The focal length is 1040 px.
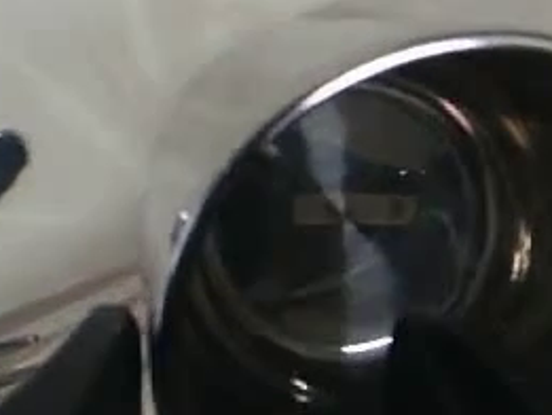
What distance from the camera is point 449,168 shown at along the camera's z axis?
0.578ft

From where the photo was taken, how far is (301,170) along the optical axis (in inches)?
6.88

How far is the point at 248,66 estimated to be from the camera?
177mm

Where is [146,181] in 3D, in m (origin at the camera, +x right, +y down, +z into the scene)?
(-0.023, -0.005, 0.182)

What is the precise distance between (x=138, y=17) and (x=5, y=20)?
2.2 centimetres

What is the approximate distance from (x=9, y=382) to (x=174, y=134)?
2.08 inches

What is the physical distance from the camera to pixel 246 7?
0.178m

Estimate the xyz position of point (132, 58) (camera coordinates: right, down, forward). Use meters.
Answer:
(-0.025, -0.026, 0.177)

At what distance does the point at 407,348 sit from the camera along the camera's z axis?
11.0 centimetres

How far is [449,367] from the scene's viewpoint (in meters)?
0.103

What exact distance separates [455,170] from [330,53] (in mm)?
29

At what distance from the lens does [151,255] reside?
7.05 inches

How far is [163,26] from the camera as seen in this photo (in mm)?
177

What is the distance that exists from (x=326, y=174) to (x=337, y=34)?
24mm

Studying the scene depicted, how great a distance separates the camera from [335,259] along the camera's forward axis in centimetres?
17.7

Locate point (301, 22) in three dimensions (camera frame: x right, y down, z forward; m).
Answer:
(0.004, -0.032, 0.180)
